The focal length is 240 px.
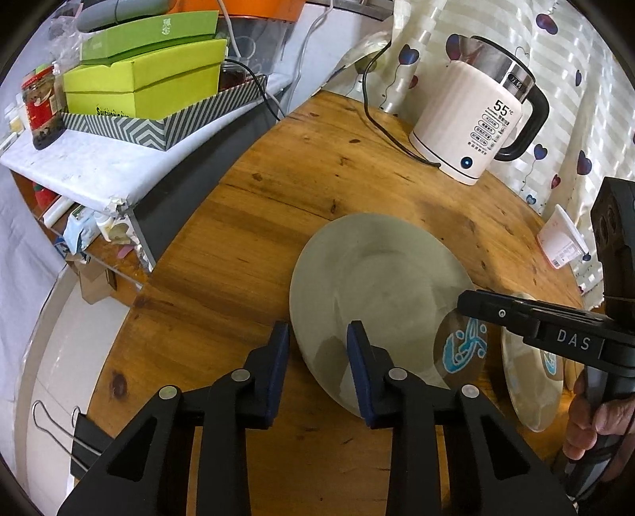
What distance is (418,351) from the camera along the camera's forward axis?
0.458 feet

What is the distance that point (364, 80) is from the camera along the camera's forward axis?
1.222 ft

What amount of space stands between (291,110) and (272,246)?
1.561 ft

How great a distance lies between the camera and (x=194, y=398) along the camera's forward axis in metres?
0.07

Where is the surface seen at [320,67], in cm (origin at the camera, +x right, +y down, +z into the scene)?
(1.2, -43.7, 40.5)

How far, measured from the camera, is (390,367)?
8.2 centimetres

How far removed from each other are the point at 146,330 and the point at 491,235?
14.75 inches

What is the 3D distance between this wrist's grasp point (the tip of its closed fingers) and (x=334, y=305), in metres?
0.02

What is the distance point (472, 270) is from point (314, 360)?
191mm

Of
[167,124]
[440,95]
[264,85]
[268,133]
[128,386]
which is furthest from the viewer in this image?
[264,85]

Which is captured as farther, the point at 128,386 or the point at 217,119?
the point at 217,119

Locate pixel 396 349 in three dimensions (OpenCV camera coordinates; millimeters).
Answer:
(50, 51, 138)

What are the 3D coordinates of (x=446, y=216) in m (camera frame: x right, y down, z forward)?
(0.150, -0.056, 0.247)

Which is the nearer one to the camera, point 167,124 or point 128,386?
point 128,386

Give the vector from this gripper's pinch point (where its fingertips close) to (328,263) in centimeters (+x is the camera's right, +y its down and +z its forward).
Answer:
(0.8, -3.6, 1.6)

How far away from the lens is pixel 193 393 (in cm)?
6.7

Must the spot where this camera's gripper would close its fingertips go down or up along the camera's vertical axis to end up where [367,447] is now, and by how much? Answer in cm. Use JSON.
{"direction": "down", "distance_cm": 6.7}

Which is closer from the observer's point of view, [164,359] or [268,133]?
[164,359]

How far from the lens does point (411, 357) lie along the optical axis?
13.7 centimetres

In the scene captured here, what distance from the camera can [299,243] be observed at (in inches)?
6.72

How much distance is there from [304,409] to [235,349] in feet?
0.16

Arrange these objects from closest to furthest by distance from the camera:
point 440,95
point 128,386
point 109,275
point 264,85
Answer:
1. point 128,386
2. point 440,95
3. point 264,85
4. point 109,275

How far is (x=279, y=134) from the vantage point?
0.25m

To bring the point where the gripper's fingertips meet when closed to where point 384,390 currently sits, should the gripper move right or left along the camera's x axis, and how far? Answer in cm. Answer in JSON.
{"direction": "right", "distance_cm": 2.3}

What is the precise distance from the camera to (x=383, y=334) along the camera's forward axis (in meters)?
0.14

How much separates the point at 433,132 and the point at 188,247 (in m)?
0.36

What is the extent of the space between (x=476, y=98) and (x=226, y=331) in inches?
15.32
